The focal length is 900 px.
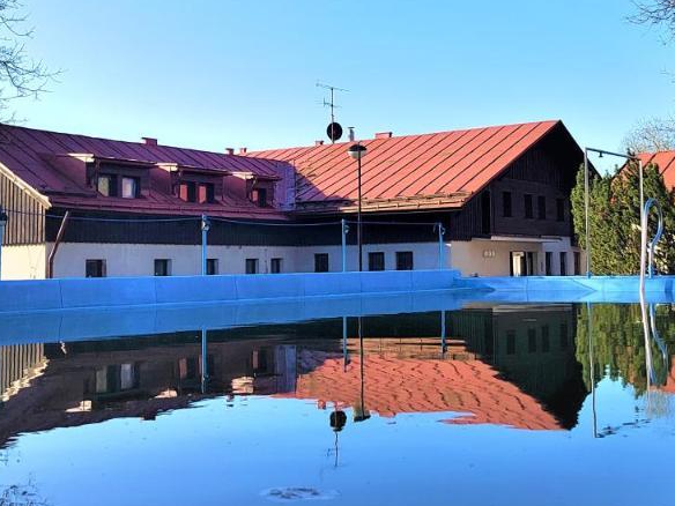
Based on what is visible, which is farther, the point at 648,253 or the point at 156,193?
the point at 156,193

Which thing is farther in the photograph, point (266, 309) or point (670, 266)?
point (670, 266)

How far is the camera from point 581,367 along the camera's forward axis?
349 inches

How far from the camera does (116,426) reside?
609 centimetres

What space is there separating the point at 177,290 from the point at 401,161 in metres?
22.7

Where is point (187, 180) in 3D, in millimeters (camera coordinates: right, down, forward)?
(-6388, -3124, 38735)

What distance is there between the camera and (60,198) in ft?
108

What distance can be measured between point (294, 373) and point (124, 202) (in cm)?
2727

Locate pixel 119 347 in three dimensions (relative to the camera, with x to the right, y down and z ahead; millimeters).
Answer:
(-2709, 1162, 11438)

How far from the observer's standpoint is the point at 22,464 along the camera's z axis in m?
5.00

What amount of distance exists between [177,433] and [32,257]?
28.6 metres

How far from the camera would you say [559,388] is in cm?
751

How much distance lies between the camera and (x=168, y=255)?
36.0 m

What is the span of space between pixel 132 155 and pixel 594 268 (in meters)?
19.7

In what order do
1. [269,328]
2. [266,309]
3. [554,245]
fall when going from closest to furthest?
[269,328] < [266,309] < [554,245]

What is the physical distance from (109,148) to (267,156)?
1136 cm

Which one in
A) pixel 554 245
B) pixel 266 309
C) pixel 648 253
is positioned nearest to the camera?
pixel 266 309

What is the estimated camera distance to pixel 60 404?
7017 mm

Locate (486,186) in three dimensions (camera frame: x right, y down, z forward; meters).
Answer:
(6.24, -2.80, 37.48)

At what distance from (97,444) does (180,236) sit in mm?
31432

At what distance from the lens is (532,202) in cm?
4194

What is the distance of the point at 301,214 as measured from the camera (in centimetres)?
4102

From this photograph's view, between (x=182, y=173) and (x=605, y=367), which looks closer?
(x=605, y=367)
